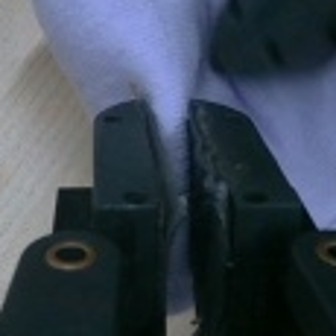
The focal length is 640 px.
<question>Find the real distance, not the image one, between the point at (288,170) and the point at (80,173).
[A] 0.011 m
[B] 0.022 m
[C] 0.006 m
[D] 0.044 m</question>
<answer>[D] 0.044 m</answer>
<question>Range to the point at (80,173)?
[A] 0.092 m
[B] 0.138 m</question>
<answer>[B] 0.138 m</answer>
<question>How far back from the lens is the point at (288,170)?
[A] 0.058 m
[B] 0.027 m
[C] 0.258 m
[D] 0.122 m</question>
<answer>[D] 0.122 m</answer>
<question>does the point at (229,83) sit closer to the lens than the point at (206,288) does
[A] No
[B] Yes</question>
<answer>[A] No</answer>
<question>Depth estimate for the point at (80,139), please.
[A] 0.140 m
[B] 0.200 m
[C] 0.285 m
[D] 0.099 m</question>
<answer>[A] 0.140 m</answer>
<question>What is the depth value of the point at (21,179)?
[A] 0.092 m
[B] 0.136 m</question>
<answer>[B] 0.136 m</answer>
